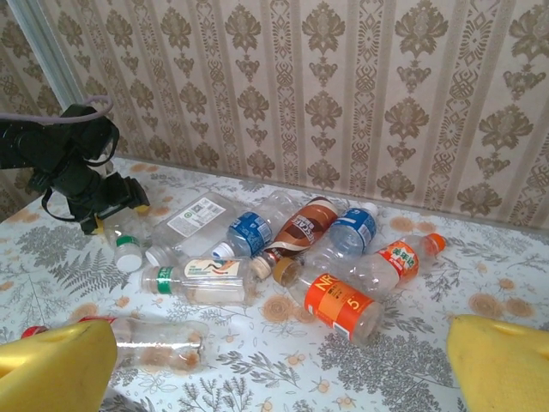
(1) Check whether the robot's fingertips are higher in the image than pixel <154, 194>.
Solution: No.
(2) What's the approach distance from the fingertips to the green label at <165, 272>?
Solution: Something like 32.8 cm.
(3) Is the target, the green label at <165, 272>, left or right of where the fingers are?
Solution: left
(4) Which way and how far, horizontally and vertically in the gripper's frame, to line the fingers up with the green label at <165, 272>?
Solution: You'd move 16.0 cm to the left and 21.9 cm down.
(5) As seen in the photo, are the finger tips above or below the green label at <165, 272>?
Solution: In the photo, the finger tips are below the green label at <165, 272>.
